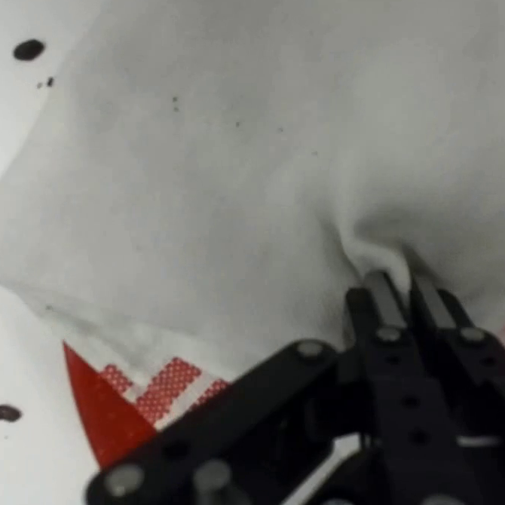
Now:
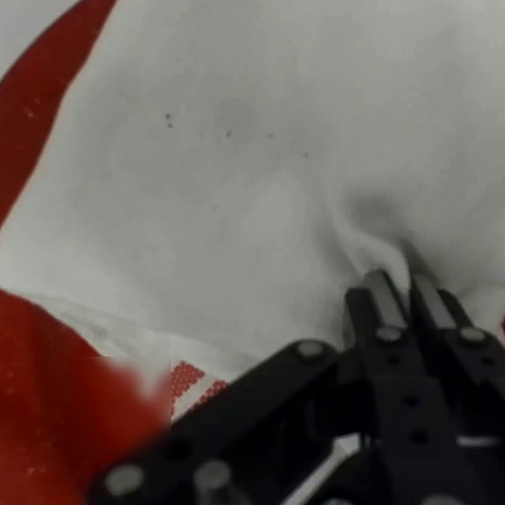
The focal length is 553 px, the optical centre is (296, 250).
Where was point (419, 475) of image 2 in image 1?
on the gripper
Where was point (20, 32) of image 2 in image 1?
out of view
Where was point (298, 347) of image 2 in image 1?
on the gripper
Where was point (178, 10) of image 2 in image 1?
out of view
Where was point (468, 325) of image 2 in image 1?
on the gripper
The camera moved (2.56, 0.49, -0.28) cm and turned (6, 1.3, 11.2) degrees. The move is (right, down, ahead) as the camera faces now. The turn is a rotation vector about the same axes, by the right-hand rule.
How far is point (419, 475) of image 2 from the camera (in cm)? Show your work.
Same point in image 1: it moves with the camera, so can't triangulate
Depth: about 8.0 cm
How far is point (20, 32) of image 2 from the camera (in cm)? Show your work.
Same point in image 1: out of view, so can't triangulate
Depth: about 21.3 cm
